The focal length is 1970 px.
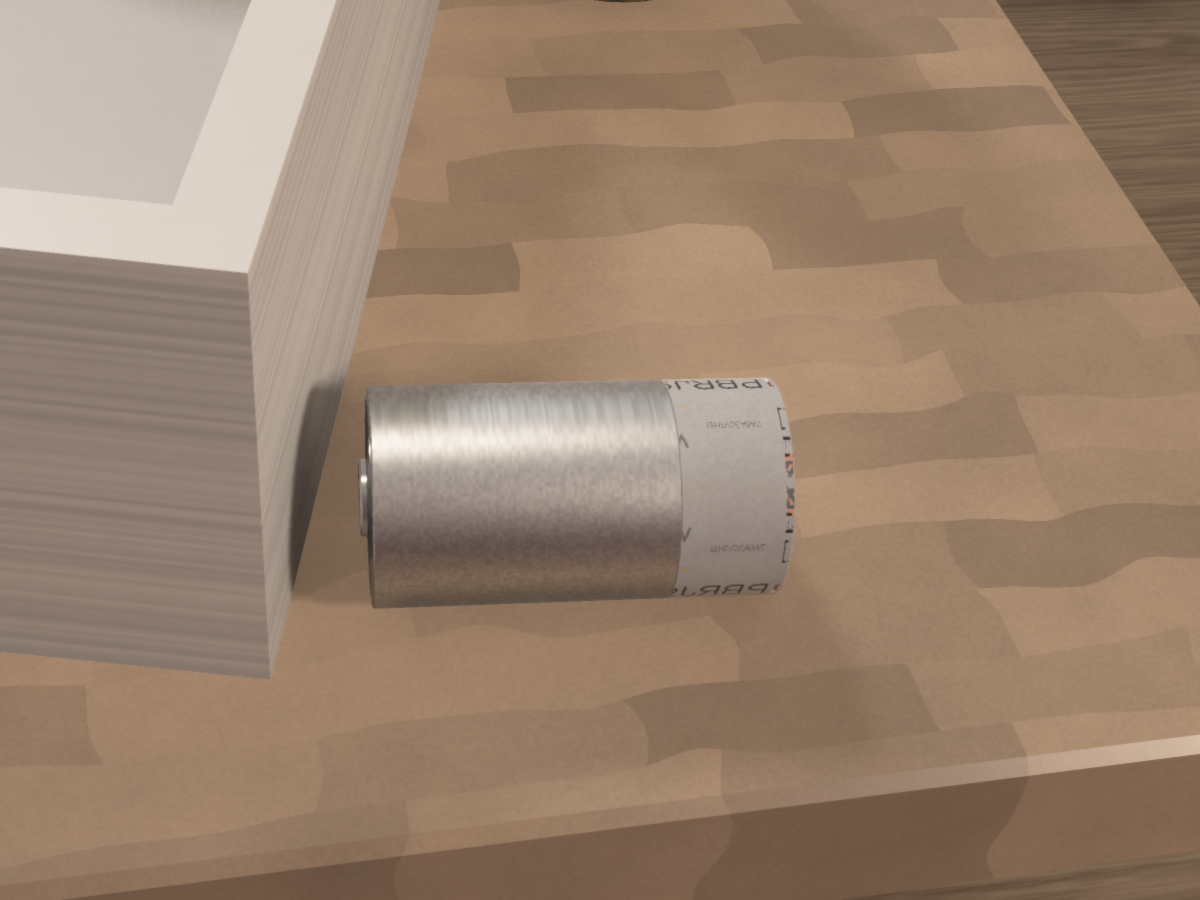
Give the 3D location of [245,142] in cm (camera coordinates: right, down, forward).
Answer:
(-4.6, -4.0, 25.4)

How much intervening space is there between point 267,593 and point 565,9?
196mm

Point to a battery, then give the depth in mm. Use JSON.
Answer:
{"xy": [575, 491], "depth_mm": 279}

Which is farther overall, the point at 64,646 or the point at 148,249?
the point at 64,646

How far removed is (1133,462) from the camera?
335mm

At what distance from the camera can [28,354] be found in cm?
24.6

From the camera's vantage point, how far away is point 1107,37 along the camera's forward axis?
69.00 inches

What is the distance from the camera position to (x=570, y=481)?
10.99 inches

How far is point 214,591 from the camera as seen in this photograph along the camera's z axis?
274 millimetres

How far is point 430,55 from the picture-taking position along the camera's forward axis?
411 millimetres

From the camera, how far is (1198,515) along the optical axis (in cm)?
32.7

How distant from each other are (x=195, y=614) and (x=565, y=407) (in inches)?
2.37

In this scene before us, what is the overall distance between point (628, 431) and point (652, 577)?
2.2 cm

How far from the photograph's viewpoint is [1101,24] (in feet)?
5.80

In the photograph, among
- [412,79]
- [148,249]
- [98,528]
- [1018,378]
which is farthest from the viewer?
[412,79]

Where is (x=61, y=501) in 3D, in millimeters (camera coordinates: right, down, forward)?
(-72, 7, 264)

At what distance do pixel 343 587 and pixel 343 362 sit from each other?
0.05 meters

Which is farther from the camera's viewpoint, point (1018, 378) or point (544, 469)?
point (1018, 378)
